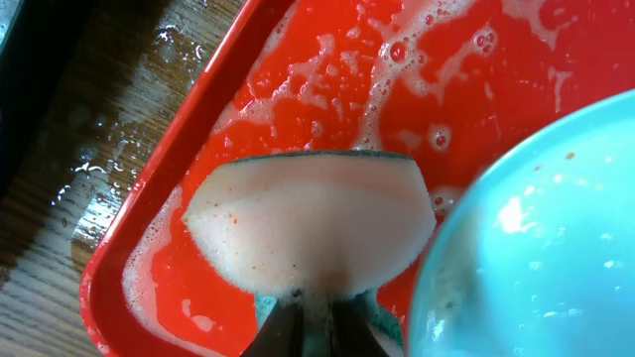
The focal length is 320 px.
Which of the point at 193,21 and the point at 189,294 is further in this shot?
the point at 189,294

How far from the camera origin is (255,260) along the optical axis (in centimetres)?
8.0

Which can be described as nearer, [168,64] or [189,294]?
[168,64]

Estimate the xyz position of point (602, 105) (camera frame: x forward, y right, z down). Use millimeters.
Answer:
(155, 138, -36)

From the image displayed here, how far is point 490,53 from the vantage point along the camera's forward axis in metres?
0.146

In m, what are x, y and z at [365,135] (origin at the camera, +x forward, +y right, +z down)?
(0.148, 0.022, -0.020)

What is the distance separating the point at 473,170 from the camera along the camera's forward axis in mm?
160

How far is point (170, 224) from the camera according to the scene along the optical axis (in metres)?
0.148

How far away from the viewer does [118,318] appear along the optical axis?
0.151 m

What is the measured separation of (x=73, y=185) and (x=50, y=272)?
45 millimetres

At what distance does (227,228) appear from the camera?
8.2cm

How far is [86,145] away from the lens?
137 mm

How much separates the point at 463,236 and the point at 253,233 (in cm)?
12.5

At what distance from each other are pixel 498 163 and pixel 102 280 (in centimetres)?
19.4

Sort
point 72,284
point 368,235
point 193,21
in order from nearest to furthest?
point 368,235 → point 193,21 → point 72,284

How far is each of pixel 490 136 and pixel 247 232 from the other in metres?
0.132

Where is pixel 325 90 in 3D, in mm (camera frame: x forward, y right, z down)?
(141, 3, -39)

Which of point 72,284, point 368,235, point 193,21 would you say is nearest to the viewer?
point 368,235

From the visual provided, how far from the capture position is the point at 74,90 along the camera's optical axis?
0.429 feet

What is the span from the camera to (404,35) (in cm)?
13.9

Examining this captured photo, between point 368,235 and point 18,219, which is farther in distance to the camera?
point 18,219

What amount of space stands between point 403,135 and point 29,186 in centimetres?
16.7
